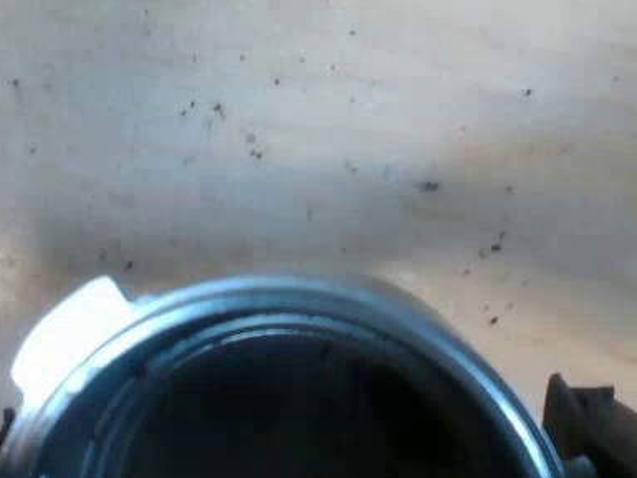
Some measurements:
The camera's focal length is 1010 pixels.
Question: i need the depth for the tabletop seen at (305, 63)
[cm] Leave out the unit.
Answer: 23.0

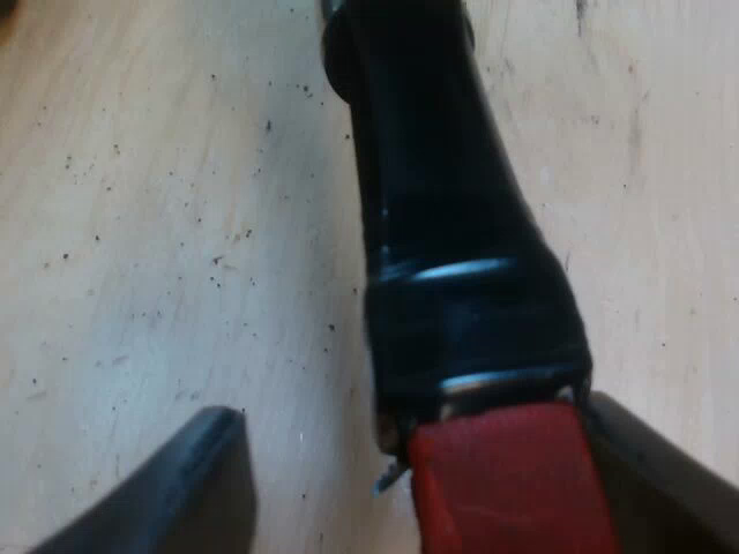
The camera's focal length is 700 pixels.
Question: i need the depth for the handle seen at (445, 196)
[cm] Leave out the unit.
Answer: 11.3

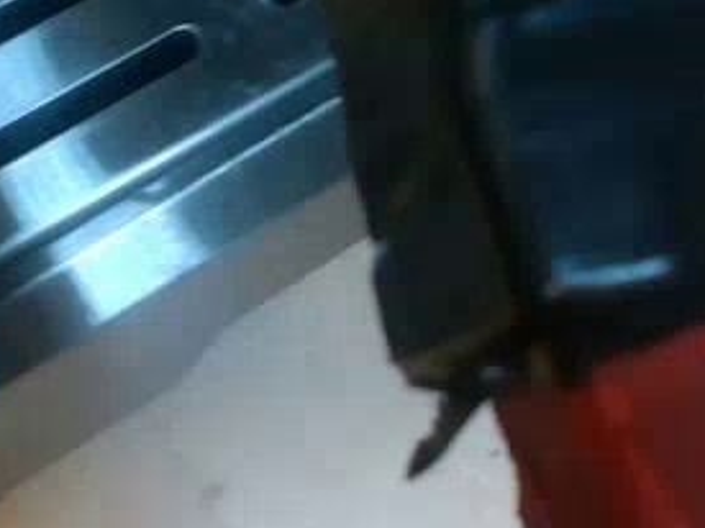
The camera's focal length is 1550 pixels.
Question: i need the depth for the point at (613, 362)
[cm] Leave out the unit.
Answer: 7.5

